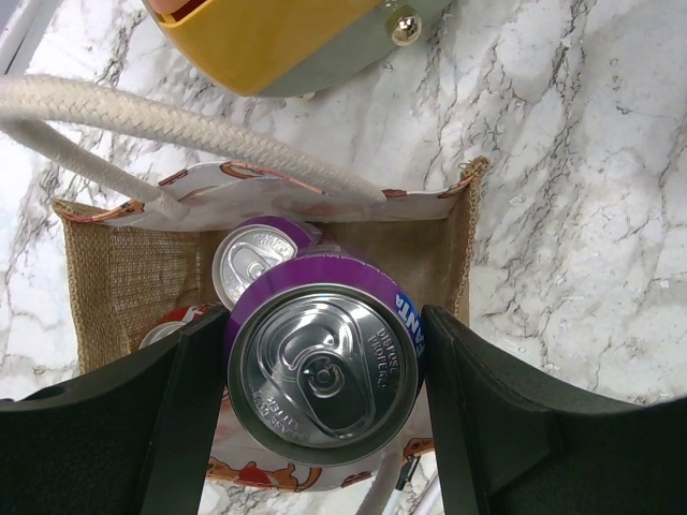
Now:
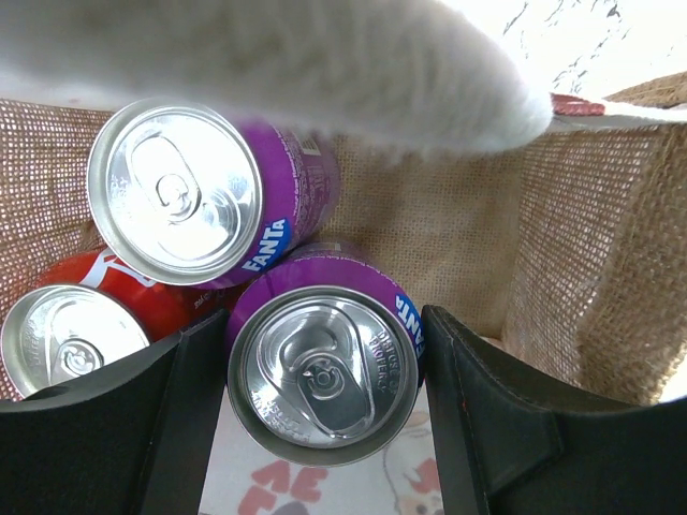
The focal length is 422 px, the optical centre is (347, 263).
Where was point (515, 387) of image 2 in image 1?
on the gripper
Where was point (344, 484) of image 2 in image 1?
hidden
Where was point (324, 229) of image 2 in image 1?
hidden
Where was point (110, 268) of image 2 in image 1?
[195, 314]
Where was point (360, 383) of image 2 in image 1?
moved
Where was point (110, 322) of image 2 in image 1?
hidden
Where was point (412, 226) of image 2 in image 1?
hidden
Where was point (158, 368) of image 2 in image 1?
on the gripper
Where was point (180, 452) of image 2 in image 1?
on the gripper
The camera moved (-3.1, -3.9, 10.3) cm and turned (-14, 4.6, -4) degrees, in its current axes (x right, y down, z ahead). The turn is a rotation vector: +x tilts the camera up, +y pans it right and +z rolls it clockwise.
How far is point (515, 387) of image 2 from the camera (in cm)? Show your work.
Same point in image 1: it moves with the camera, so can't triangulate
Depth by eye ≈ 7.7 cm
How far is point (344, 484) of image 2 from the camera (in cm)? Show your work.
Same point in image 1: hidden, so can't triangulate
Depth by eye ≈ 15.1 cm
